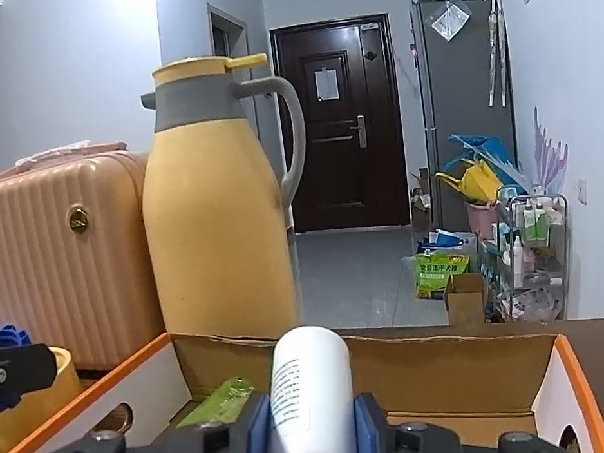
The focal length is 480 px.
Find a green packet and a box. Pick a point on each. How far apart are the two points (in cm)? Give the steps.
Green packet: pixel (222, 406), depth ≈ 37.1 cm
Box: pixel (465, 289), depth ≈ 210.0 cm
Gap across the image ≈ 77.5 cm
Depth gap = 210.0 - 37.1 = 172.9 cm
Distance = sqrt(gap across the image^2 + depth gap^2) = sqrt(77.5^2 + 172.9^2) = 189.5 cm
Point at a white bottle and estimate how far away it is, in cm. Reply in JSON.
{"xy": [311, 446], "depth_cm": 11.7}
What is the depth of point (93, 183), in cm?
41.7
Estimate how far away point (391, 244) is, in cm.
412.0
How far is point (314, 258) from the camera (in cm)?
400.7
